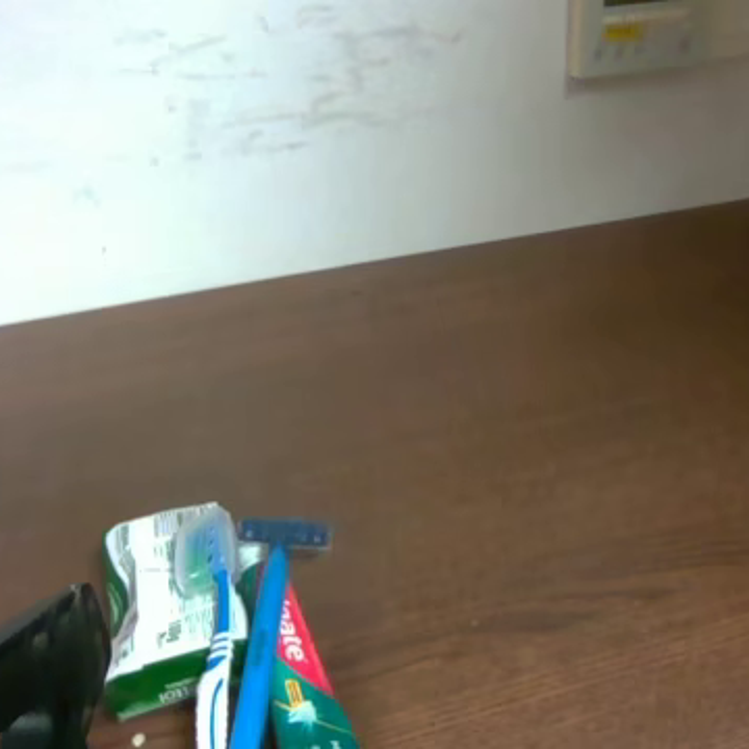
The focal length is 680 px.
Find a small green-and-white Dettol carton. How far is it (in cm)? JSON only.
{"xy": [159, 616], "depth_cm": 26.9}
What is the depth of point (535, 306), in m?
0.540
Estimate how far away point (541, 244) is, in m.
0.647
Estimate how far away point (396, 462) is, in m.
0.387
